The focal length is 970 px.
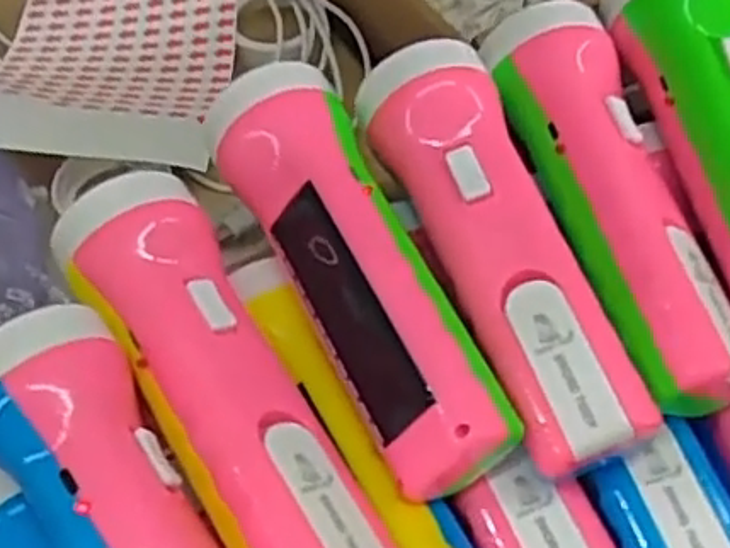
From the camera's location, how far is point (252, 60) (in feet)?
1.605

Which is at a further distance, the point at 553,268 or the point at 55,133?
the point at 55,133

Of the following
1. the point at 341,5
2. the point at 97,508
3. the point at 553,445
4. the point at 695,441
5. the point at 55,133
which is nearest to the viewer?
the point at 97,508

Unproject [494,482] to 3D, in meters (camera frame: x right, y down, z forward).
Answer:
(0.043, 0.069, 0.321)

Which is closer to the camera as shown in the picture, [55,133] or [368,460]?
[368,460]

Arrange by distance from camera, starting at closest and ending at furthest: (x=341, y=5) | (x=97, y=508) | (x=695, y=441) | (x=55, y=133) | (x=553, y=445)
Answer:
(x=97, y=508), (x=553, y=445), (x=695, y=441), (x=55, y=133), (x=341, y=5)

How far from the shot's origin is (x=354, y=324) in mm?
345

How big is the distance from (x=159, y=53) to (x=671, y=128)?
0.852ft

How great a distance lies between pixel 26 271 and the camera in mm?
385

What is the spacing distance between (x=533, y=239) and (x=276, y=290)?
0.093 m

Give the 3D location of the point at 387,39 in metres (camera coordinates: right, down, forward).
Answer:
(0.011, -0.112, 0.463)

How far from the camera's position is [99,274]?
1.058ft

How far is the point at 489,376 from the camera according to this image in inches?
12.02

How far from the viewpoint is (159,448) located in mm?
295

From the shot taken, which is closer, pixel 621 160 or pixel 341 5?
pixel 621 160

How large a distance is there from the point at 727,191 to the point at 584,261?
0.059 m

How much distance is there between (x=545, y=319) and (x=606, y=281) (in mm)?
31

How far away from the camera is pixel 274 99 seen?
35.2 centimetres

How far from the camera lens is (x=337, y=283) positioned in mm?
349

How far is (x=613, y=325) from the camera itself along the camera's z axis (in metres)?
0.314

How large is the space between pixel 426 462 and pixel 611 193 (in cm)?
11.9

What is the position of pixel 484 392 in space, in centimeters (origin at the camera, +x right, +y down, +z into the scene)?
(3.7, 3.7, 30.0)

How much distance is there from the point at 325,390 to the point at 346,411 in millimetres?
11
